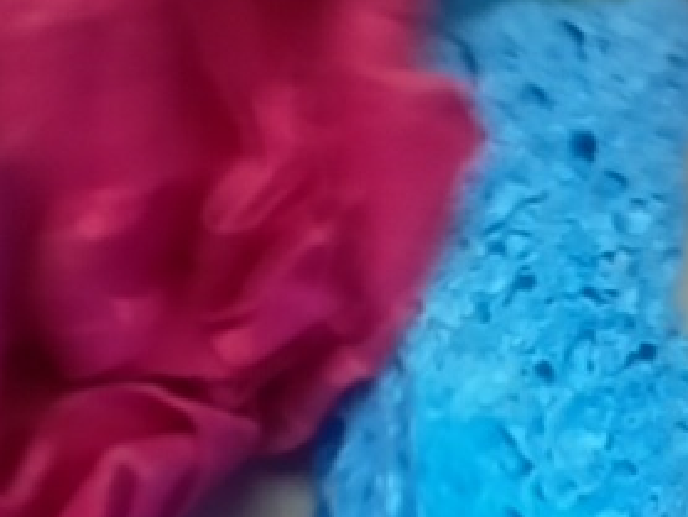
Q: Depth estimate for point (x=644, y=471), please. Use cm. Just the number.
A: 6.9
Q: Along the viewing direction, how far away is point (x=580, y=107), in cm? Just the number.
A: 7.7
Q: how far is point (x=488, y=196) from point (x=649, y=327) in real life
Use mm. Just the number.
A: 18
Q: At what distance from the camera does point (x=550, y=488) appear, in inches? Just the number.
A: 2.7
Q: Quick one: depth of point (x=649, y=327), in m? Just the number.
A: 0.073
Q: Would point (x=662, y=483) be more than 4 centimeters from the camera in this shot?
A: Yep
